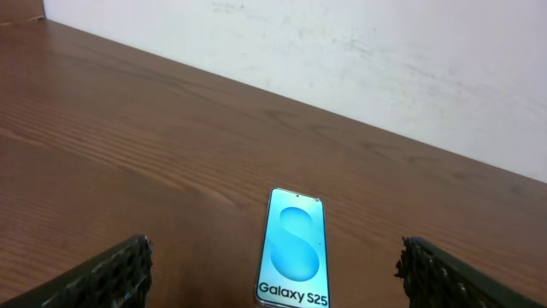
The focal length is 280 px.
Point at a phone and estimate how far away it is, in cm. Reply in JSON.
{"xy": [293, 273], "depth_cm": 26.2}
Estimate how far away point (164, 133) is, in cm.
38.7
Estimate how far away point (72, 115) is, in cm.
36.4
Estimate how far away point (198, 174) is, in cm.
34.3
